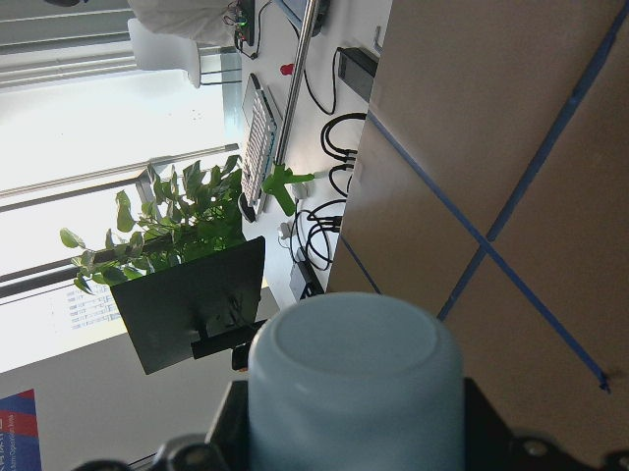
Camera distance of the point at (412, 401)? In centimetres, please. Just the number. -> 10.2
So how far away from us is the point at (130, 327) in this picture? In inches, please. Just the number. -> 38.5
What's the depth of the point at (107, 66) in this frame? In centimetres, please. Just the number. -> 322.0
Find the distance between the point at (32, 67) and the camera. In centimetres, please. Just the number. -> 301.2
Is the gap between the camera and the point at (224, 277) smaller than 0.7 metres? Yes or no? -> no
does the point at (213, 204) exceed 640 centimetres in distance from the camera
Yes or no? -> no
